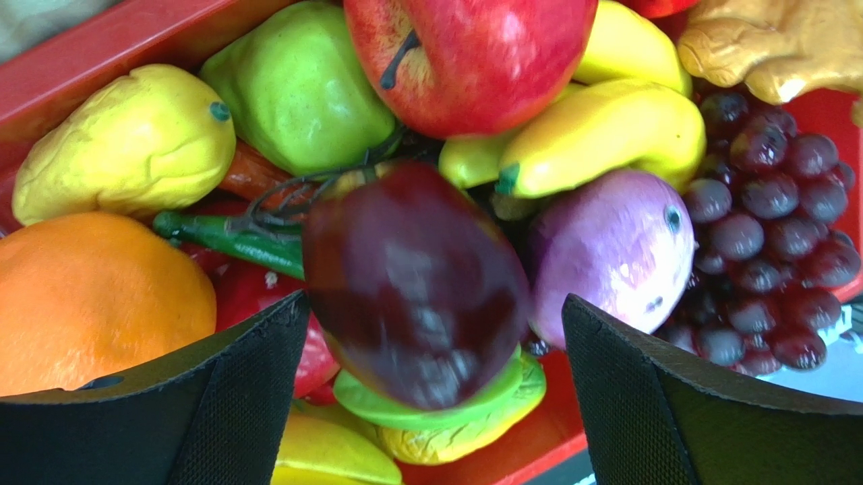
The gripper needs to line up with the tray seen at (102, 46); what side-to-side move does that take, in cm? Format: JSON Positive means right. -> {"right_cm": -10.5}
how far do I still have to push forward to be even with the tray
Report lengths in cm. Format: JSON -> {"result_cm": 5.3}
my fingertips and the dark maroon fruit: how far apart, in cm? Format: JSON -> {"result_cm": 2.6}
